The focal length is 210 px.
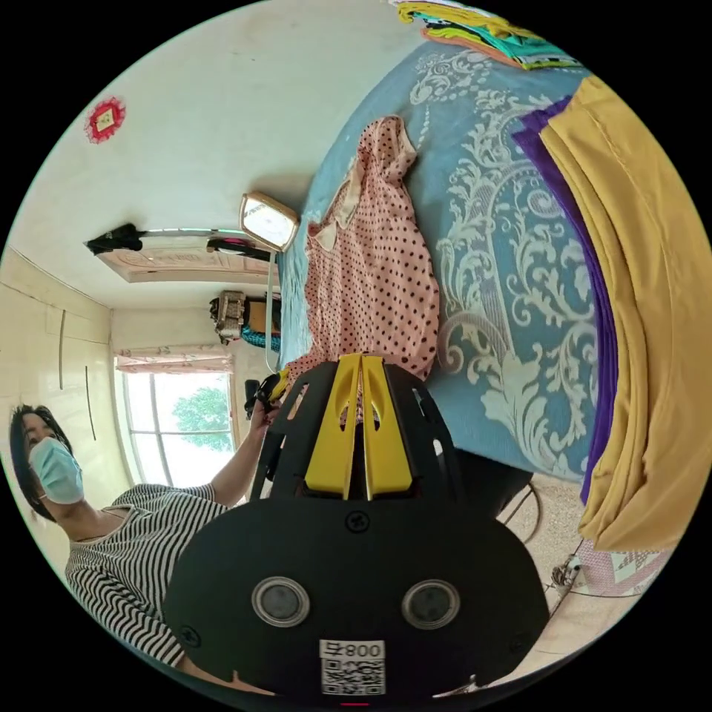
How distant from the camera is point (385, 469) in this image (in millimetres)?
64

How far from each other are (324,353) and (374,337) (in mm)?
212

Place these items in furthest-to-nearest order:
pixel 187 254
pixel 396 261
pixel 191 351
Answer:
1. pixel 191 351
2. pixel 187 254
3. pixel 396 261

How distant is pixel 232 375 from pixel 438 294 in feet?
10.294

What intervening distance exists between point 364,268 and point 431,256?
0.155 metres

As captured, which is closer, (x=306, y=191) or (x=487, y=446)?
(x=487, y=446)

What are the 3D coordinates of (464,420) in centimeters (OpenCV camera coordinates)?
(10.5, 5.5, 18.5)

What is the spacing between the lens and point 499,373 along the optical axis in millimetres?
155

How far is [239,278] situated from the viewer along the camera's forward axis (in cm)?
179.3

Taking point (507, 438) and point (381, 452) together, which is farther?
point (507, 438)

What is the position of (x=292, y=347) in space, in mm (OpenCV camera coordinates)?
(-281, -72, 866)

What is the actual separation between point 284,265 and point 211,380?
100.64 inches

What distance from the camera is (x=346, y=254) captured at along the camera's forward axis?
409 millimetres

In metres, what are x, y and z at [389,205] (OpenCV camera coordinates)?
(0.047, -0.241, 0.263)

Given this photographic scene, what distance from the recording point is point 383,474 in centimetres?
6.3

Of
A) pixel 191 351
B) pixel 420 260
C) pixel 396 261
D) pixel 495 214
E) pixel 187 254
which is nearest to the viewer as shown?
pixel 495 214

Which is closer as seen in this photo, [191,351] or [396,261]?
[396,261]

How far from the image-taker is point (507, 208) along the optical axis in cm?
13.0

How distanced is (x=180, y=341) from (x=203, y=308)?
23.04 inches

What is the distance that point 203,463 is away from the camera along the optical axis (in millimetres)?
2711

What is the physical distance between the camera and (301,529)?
1.66 inches

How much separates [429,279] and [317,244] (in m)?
0.477

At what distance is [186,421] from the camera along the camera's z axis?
257.7 cm
